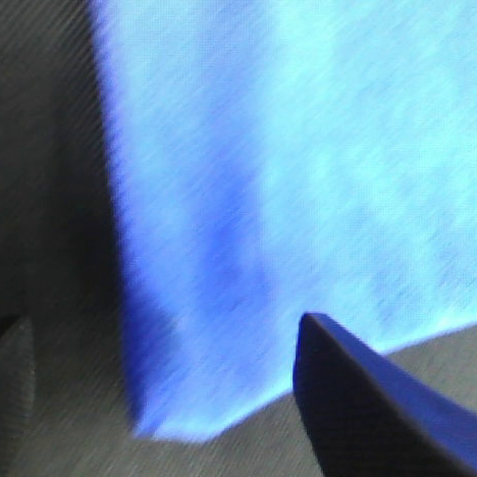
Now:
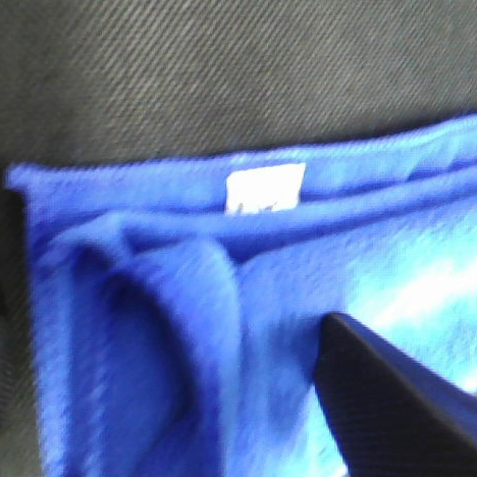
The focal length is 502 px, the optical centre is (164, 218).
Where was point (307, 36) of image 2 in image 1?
out of view
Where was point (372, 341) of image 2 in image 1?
on the gripper
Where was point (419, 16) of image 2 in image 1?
out of view
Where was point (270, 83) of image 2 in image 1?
out of view
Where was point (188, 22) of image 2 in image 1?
out of view
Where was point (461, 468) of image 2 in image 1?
on the gripper
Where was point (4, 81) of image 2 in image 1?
out of view
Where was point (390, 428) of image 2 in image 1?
on the gripper
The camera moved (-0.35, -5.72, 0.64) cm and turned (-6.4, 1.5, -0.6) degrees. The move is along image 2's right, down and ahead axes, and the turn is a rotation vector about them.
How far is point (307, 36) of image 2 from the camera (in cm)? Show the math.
In image 1: out of view, so can't triangulate
Depth by eye ≈ 14.4 cm
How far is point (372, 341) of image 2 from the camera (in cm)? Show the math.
In image 1: it moves with the camera, so can't triangulate
Depth by eye ≈ 10.1 cm
